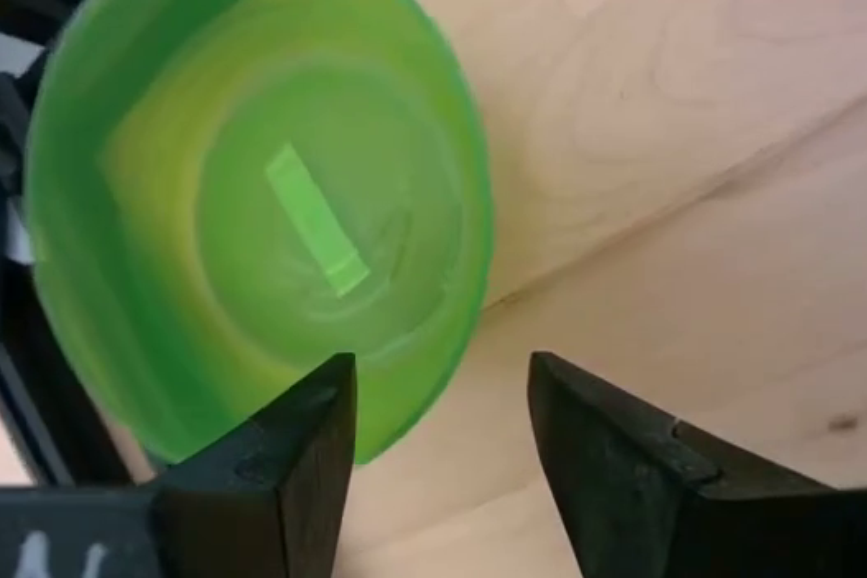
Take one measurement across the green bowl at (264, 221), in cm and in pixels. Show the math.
Actual size ≈ 12.1 cm
Edge pixels: (30, 227), (492, 227)
Apparent size = 492 − 30 = 462 px
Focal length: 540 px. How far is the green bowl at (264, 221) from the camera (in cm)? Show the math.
Depth = focal length × actual size ÷ apparent size = 540 × 12.1 ÷ 462 = 14.1 cm
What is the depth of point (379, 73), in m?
0.14
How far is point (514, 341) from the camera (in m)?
0.14
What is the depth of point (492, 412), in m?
0.14
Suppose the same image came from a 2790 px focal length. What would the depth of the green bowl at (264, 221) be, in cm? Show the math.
Depth = focal length × actual size ÷ apparent size = 2790 × 12.1 ÷ 462 = 73.1 cm
